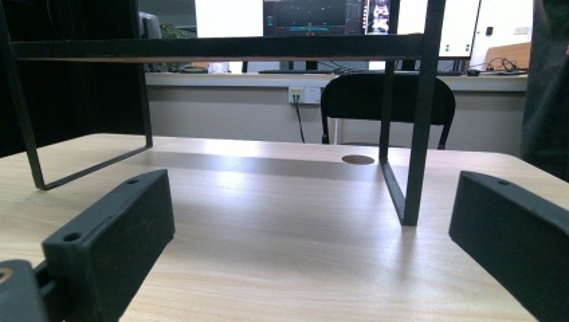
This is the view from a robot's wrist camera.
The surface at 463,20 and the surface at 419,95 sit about 175.0 cm from each other.
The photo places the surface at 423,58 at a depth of 16.5 cm.
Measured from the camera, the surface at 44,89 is 132.5 cm away.
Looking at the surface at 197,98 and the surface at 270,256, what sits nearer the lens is the surface at 270,256.
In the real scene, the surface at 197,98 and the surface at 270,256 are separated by 148.6 cm, point to point.
